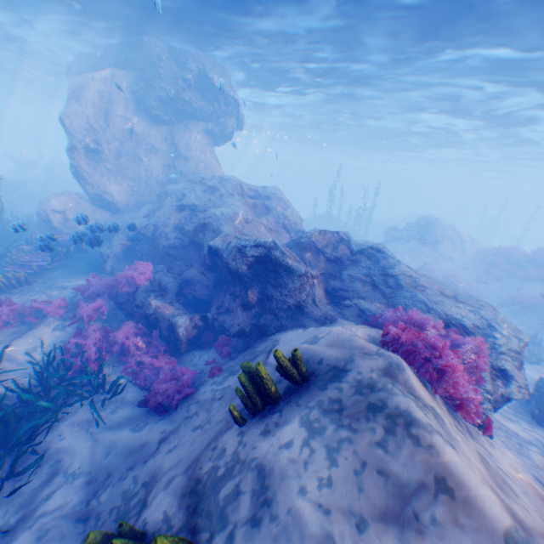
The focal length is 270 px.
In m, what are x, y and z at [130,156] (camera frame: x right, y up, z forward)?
(-8.73, 7.11, 16.78)

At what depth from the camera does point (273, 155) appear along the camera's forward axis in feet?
236

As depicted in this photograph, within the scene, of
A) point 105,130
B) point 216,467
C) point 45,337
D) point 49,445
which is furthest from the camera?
point 105,130

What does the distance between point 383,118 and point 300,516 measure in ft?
98.3

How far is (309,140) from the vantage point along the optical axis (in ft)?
138

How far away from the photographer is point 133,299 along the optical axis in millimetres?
8914

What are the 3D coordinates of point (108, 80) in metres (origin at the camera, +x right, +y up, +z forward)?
(-9.80, 11.48, 16.30)

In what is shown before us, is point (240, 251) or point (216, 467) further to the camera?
point (240, 251)

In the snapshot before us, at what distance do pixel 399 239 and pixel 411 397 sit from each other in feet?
80.4

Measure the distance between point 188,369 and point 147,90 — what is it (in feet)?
59.0

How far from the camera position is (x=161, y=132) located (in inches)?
696

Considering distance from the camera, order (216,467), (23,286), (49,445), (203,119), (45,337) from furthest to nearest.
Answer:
(203,119), (23,286), (45,337), (49,445), (216,467)

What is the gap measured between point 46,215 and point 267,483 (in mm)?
17684

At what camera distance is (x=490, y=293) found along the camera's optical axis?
1862 centimetres

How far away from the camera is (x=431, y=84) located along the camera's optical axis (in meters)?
17.0

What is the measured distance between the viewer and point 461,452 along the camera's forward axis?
9.21ft

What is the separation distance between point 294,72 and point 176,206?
1275 cm

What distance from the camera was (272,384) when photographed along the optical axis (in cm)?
374

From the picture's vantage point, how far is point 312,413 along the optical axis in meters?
3.29

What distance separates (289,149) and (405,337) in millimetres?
56702

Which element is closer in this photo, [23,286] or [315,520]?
[315,520]

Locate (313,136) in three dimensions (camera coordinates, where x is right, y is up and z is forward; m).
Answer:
(5.83, 19.17, 38.47)

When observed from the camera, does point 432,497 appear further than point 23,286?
No
